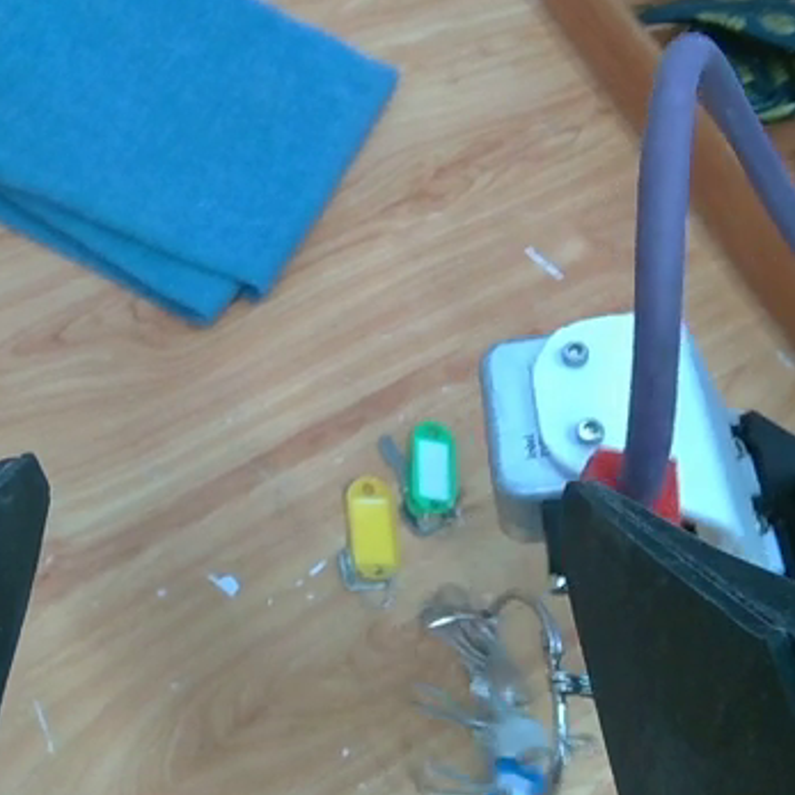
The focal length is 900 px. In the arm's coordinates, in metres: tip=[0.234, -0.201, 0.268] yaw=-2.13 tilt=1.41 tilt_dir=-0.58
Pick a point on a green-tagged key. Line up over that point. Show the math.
Green-tagged key: pixel (431, 496)
Spot straight below the gripper: (227, 736)
Gap right in the image ≈ 0.089 m
Gap up in the image ≈ 0.109 m
Image right, in the arm's axes = (cos(yaw), sin(yaw)) = (cos(-2.13), sin(-2.13)) = (-0.531, -0.848)
Image up, in the arm's axes = (-sin(yaw), cos(yaw)) = (0.848, -0.531)
Move = gap right * image right + gap up * image up = 0.089 * (-0.531, -0.848) + 0.109 * (0.848, -0.531) = (0.045, -0.133) m
Target = tip + move = (0.234, -0.201) + (0.045, -0.133) = (0.279, -0.334) m
Distance to move = sqrt(0.045^2 + (-0.133)^2) = 0.140 m
Already lined up (within 0.02 m)? 0.140 >= 0.02, so no
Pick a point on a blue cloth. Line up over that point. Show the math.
Blue cloth: pixel (111, 101)
Spot straight below the gripper: (227, 736)
Gap right in the image ≈ -0.088 m
Gap up in the image ≈ 0.323 m
Image right, in the arm's axes = (cos(yaw), sin(yaw)) = (cos(-2.13), sin(-2.13)) = (-0.531, -0.848)
Image up, in the arm's axes = (-sin(yaw), cos(yaw)) = (0.848, -0.531)
Move = gap right * image right + gap up * image up = -0.088 * (-0.531, -0.848) + 0.323 * (0.848, -0.531) = (0.321, -0.097) m
Target = tip + move = (0.234, -0.201) + (0.321, -0.097) = (0.555, -0.298) m
Distance to move = sqrt(0.321^2 + (-0.097)^2) = 0.335 m
Already lined up (within 0.02 m)? 0.335 >= 0.02, so no
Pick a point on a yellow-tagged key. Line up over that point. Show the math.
Yellow-tagged key: pixel (370, 560)
Spot straight below the gripper: (227, 736)
Gap right in the image ≈ 0.060 m
Gap up in the image ≈ 0.076 m
Image right, in the arm's axes = (cos(yaw), sin(yaw)) = (cos(-2.13), sin(-2.13)) = (-0.531, -0.848)
Image up, in the arm's axes = (-sin(yaw), cos(yaw)) = (0.848, -0.531)
Move = gap right * image right + gap up * image up = 0.060 * (-0.531, -0.848) + 0.076 * (0.848, -0.531) = (0.033, -0.091) m
Target = tip + move = (0.234, -0.201) + (0.033, -0.091) = (0.267, -0.292) m
Distance to move = sqrt(0.033^2 + (-0.091)^2) = 0.097 m
Already lined up (within 0.02 m)? 0.097 >= 0.02, so no
